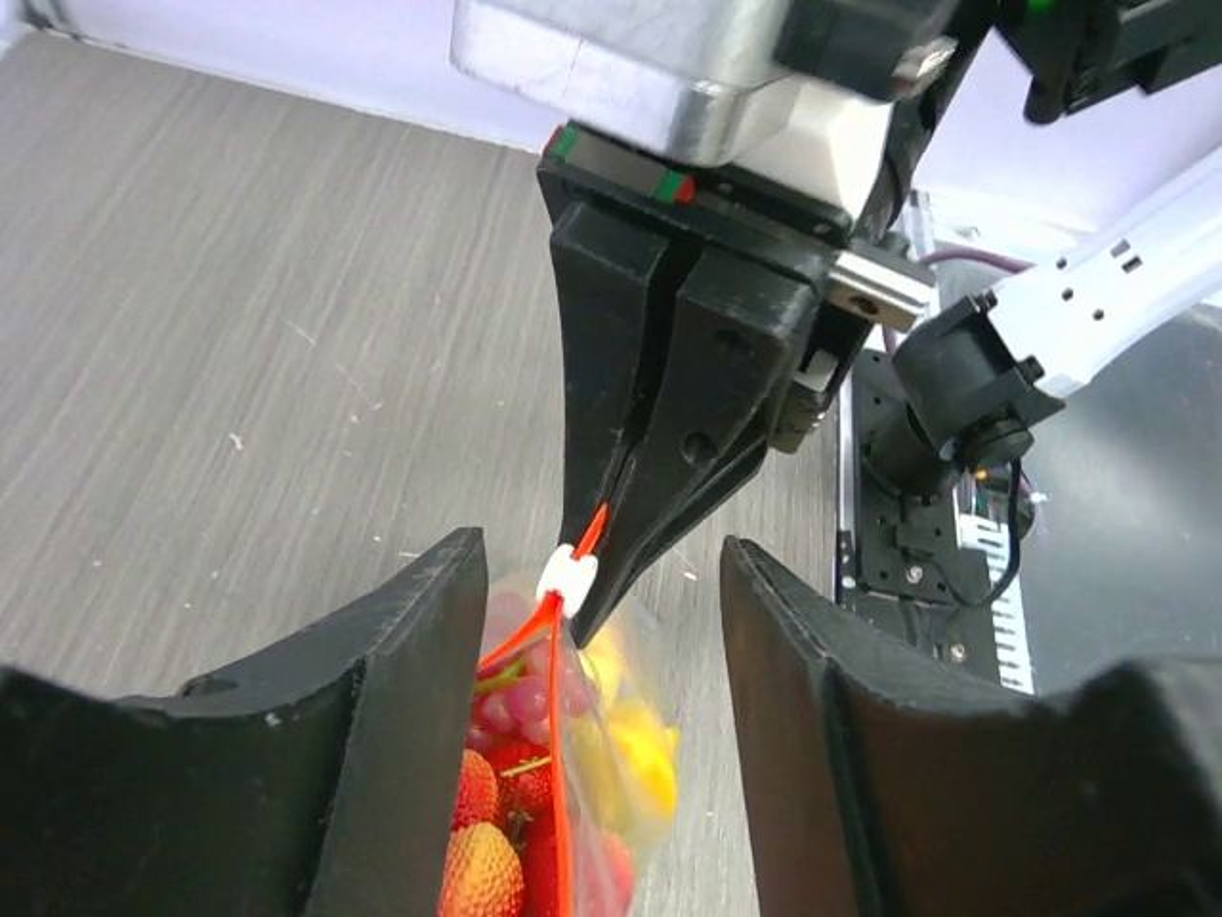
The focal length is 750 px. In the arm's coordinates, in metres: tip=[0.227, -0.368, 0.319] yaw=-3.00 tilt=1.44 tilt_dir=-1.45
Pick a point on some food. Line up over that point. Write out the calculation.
Food: at (482, 887)
Where the gripper would land: (581, 615)
Gap right in the image ~ -0.020 m
Gap up in the image ~ -0.055 m
Image right, in the arm's axes = (cos(yaw), sin(yaw)) = (cos(-3.00), sin(-3.00)) = (-0.990, -0.141)
Image up, in the arm's axes = (-sin(yaw), cos(yaw)) = (0.141, -0.990)
Move = gap right * image right + gap up * image up = -0.020 * (-0.990, -0.141) + (-0.055) * (0.141, -0.990) = (0.012, 0.057) m
Target = tip + move = (0.227, -0.368) + (0.012, 0.057) = (0.239, -0.311) m
Distance to move = sqrt(0.012**2 + 0.057**2) = 0.058 m
Already lined up (within 0.02 m)? 0.058 >= 0.02, so no
